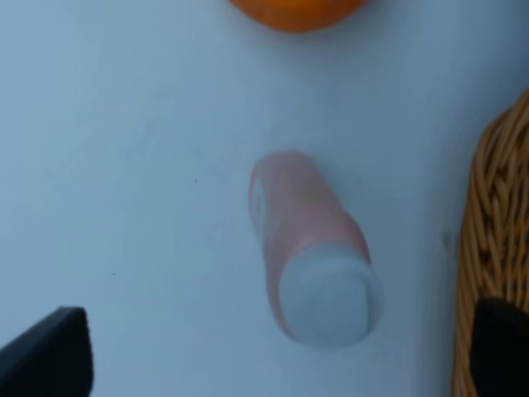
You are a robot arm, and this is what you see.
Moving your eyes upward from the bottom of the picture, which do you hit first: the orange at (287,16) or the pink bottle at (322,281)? The pink bottle.
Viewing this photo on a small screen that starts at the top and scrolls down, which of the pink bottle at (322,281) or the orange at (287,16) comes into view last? The pink bottle.
